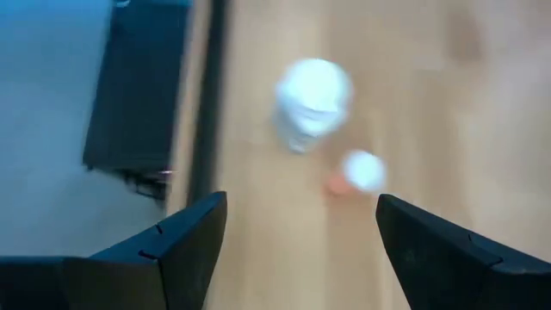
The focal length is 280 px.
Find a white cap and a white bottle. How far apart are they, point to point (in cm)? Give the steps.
White cap: at (364, 169), depth ~ 19.5 cm
White bottle: at (314, 86), depth ~ 18.4 cm
Difference in the image plane ~ 6.6 cm
Depth difference = 19.5 - 18.4 = 1.1 cm
Distance = sqrt(difference in the image plane**2 + depth difference**2) = sqrt(6.6**2 + 1.1**2) = 6.7 cm
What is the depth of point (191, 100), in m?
0.25
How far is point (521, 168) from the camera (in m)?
0.28
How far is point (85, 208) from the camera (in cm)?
97.3
